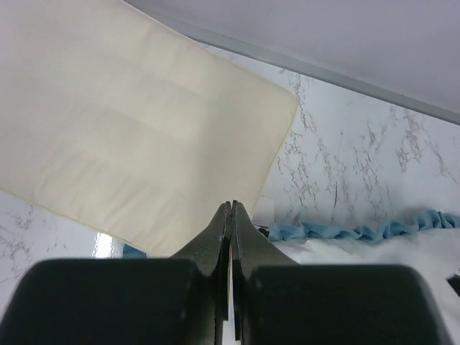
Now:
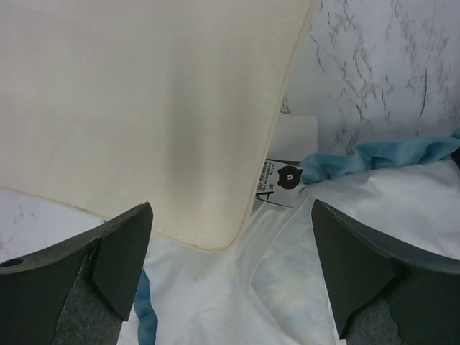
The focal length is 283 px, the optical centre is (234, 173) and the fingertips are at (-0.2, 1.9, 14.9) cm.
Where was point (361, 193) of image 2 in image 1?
[302, 249]
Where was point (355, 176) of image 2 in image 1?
[298, 240]
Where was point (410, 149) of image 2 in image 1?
[331, 231]
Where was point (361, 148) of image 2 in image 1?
[303, 224]
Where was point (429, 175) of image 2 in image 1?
[339, 245]
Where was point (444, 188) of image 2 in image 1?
[347, 254]
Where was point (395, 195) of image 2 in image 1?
[321, 254]
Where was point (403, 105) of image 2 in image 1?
[324, 200]
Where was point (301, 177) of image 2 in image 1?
[268, 236]
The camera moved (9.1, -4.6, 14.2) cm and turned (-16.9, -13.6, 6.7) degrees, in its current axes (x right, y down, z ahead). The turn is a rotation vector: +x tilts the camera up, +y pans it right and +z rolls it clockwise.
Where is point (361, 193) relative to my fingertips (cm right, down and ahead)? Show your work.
In image 1: (302, 249)
Lens distortion: small
Corrected for the turn = (302, 249) rotated by (16.9, 13.6, -6.7) degrees = (380, 154)
Disparity in y = 154 - 193 = -39 px
Pixels from centre = 154 - 173 = -19 px
Depth = (focal length × move down - pixels from centre × move ahead) / disparity = (283 × (-4.6) - (-19) × 14.2) / (-39) = (-1301.8 - (-269.8)) / (-39) = -1032 / (-39) = 26.5 cm
Right of the camera ≈ 12.0 cm
Down from the camera ≈ 1.9 cm
Offset = (right, down, depth) - fingertips = (12.0, 1.9, 26.5) - (-0.2, 1.9, 14.9) = (12.2, 0.0, 11.6) cm
If I closed now, would that point be between the fingertips? no
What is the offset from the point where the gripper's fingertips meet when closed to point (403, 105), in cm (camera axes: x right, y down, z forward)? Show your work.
In image 1: (324, 200)
Lens distortion: small
Corrected for the turn = (324, 200) rotated by (16.9, 13.6, -6.7) degrees = (407, 97)
Disparity in y = 97 - 105 = -8 px, too small to triangulate
Depth ≈ 30.1 cm
Right of the camera ≈ 18.3 cm
Down from the camera ≈ -7.4 cm
Offset = (right, down, depth) - fingertips = (18.3, -7.4, 30.1) - (-0.2, 1.9, 14.9) = (18.5, -9.3, 15.2) cm
If I closed now, would that point be between the fingertips? no
